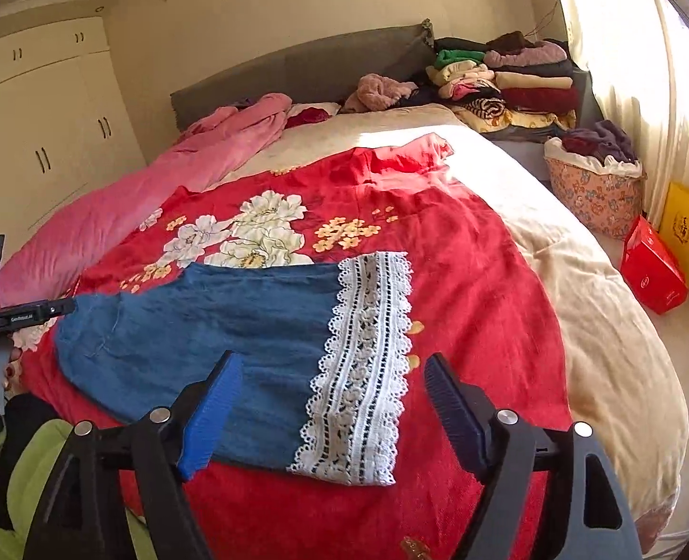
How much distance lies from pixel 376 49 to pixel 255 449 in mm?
2246

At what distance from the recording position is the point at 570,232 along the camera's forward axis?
11.90 inches

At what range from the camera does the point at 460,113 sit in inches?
52.46

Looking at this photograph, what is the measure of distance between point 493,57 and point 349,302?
1.809m

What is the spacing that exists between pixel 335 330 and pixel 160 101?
305.5 centimetres

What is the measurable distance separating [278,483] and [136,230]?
80.0cm

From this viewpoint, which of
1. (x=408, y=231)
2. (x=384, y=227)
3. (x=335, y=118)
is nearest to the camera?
(x=408, y=231)

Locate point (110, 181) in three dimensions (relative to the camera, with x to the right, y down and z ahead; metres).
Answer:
(-2.256, -0.968, 2.037)

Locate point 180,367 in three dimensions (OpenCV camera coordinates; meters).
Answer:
(-0.164, 0.088, 0.251)

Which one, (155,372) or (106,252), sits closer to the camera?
(155,372)

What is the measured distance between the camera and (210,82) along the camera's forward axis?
181.3 cm

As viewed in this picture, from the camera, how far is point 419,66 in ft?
5.197

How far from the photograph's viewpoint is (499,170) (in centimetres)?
51.0

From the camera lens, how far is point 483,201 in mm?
395

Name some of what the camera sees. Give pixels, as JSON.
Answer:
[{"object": "yellow bag", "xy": [688, 235]}, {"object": "red box", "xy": [650, 269]}, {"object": "lace hem", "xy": [364, 364]}, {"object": "flowered basket", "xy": [593, 188]}]

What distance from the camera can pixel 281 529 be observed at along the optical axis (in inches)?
5.46

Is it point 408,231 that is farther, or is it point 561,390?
point 408,231

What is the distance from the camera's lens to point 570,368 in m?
0.183
